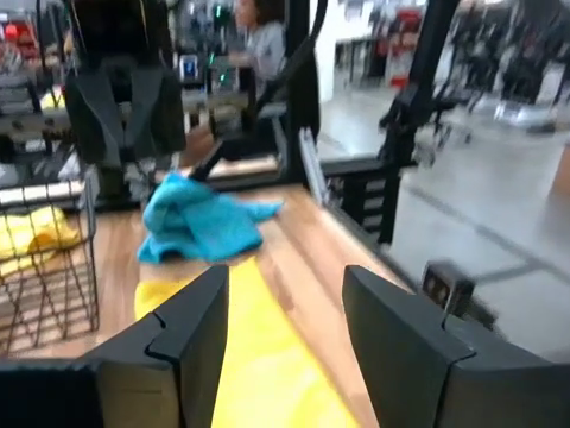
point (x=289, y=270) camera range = 52.8 cm.
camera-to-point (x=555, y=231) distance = 253.6 cm.
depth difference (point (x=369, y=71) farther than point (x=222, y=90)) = 517.7 cm.
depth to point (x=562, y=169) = 314.0 cm.
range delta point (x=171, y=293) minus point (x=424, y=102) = -36.4 cm.
